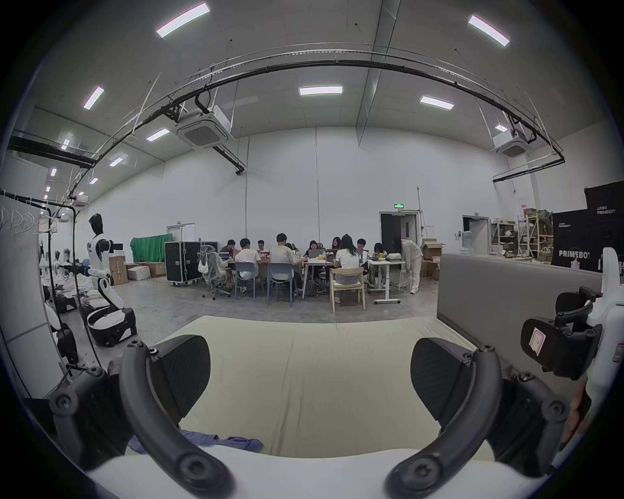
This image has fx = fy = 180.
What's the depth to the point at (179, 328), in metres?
2.010 metres.
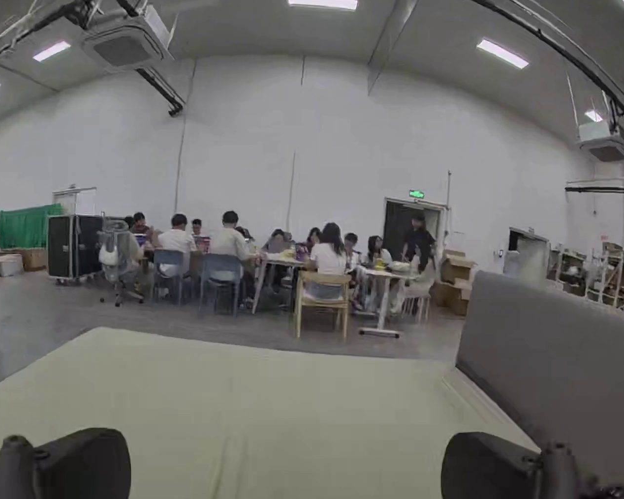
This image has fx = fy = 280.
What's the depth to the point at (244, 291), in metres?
3.578 metres.
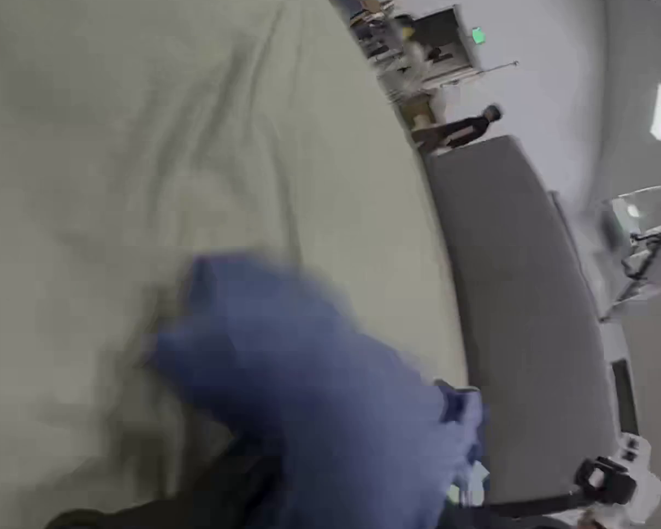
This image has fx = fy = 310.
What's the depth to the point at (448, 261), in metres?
1.146 metres.
